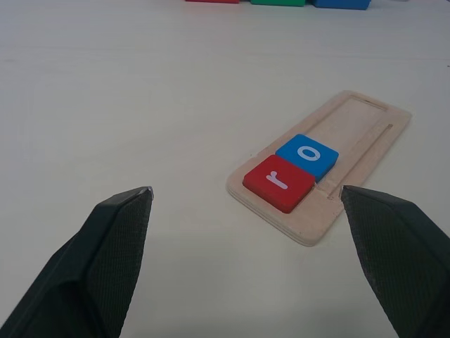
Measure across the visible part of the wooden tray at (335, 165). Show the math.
Actual size: about 6.3 cm
Endpoints: (289, 130), (360, 184)
Apparent size = sqrt((360 - 289)^2 + (184 - 130)^2) = 89 px
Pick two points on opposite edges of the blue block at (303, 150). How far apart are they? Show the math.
Actual size: about 3.2 cm
Endpoints: (289, 141), (330, 169)
Apparent size = sqrt((330 - 289)^2 + (169 - 141)^2) = 50 px
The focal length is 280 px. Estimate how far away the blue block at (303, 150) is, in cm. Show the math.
Depth = focal length * actual size / apparent size = 280 * 3.2 / 50 = 17.9 cm
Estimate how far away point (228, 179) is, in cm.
17.2
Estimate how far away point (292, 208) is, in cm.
15.2
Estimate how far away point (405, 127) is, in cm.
22.7
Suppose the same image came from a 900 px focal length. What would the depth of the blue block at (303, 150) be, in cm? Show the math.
Depth = focal length * actual size / apparent size = 900 * 3.2 / 50 = 57.6 cm
